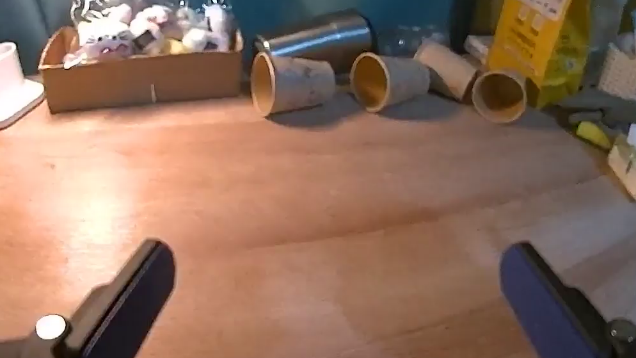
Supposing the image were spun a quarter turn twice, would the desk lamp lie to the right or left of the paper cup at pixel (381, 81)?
right
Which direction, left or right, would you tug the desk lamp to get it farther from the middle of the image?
left
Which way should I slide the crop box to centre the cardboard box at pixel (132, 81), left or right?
left
